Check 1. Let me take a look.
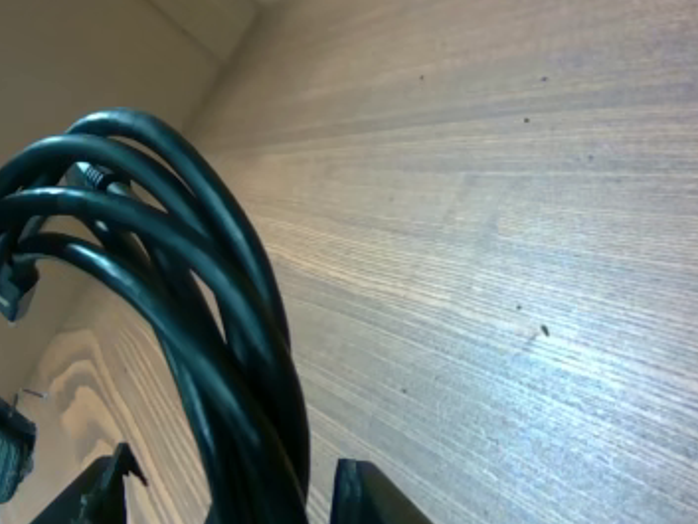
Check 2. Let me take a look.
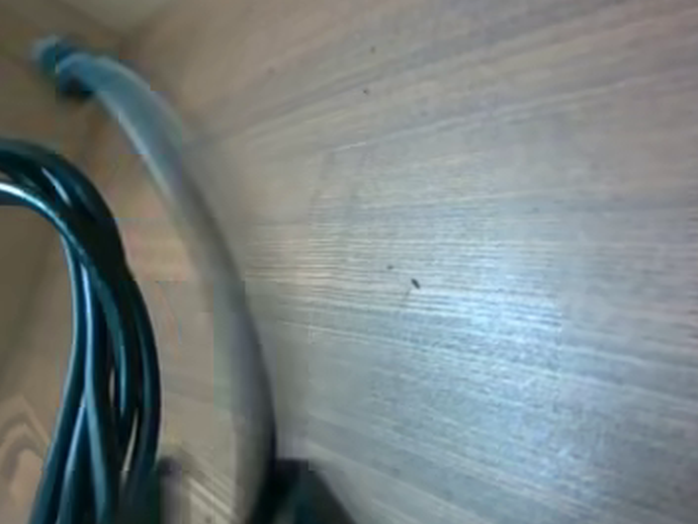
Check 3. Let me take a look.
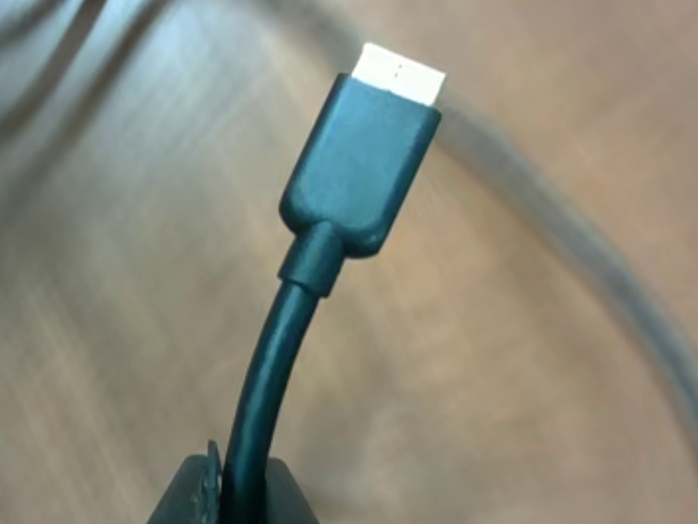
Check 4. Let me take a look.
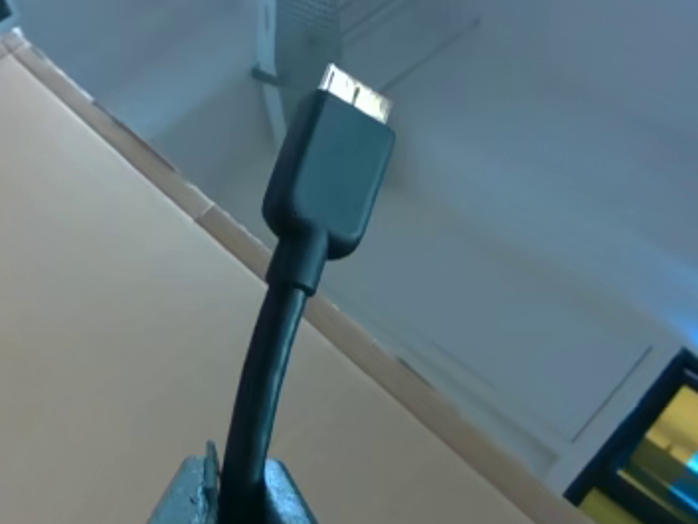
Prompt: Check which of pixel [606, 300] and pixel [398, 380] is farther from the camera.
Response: pixel [606, 300]

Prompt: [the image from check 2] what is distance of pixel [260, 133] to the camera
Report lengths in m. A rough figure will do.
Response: 0.52 meters

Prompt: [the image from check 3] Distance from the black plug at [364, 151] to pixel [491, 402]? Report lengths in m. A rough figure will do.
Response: 0.12 meters

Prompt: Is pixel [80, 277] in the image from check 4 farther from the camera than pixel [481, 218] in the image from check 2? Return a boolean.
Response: true

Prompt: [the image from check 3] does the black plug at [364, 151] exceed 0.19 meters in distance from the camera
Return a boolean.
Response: false

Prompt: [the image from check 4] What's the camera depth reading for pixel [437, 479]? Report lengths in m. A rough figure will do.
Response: 0.60 meters

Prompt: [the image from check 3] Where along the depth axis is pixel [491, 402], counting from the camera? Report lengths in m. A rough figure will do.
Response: 0.19 meters

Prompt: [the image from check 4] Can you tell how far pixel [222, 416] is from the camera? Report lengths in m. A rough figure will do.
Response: 0.61 meters

